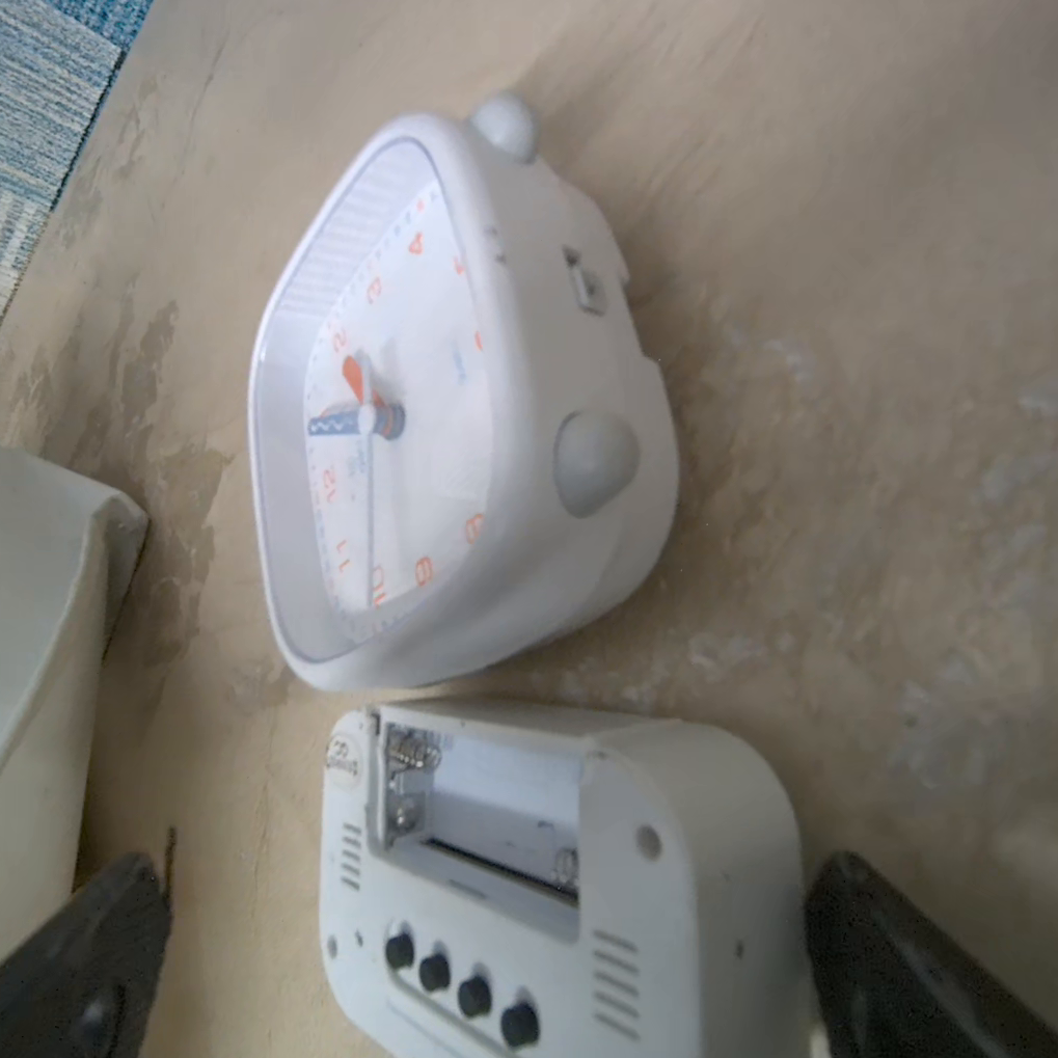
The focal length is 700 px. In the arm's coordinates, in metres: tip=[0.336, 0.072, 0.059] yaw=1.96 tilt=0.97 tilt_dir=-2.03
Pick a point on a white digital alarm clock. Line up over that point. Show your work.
White digital alarm clock: pixel (562, 914)
Going straight down, the gripper lands at: (578, 873)
Gap right in the picture ~ -0.002 m
Gap up in the picture ~ -0.006 m
Picture right, in the arm's axes = (cos(yaw), sin(yaw)) = (cos(1.96), sin(1.96)) = (-0.379, 0.925)
Picture up, in the arm's axes = (-sin(yaw), cos(yaw)) = (-0.925, -0.379)
Move = gap right * picture right + gap up * picture up = -0.002 * (-0.379, 0.925) + (-0.006) * (-0.925, -0.379) = (0.006, 0.000) m
New position = tip + move = (0.336, 0.072) + (0.006, 0.000) = (0.342, 0.072) m
Length of the move = sqrt(0.006**2 + 0.000**2) = 0.006 m
Lined up already (within 0.02 m)? 0.006 < 0.02, so yes
